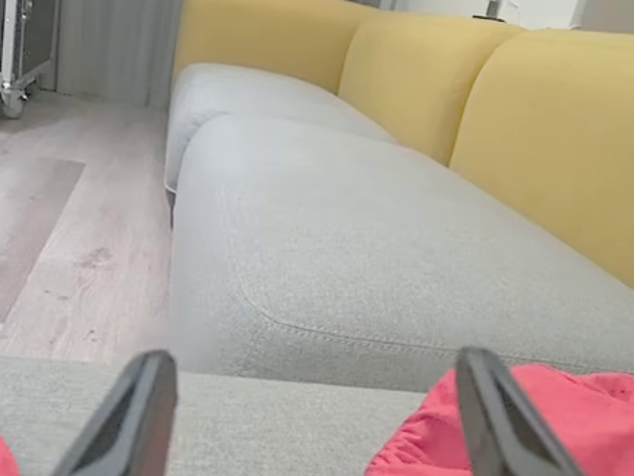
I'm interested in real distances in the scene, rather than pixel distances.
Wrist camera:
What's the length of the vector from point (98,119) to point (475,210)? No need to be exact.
2.2 meters
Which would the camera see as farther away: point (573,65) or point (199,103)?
point (199,103)
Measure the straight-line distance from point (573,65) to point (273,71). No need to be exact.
1.6 meters
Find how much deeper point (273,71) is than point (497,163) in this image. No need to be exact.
1.3 meters
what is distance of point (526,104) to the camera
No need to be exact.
1.4 meters
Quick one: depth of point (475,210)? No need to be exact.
1.1 meters
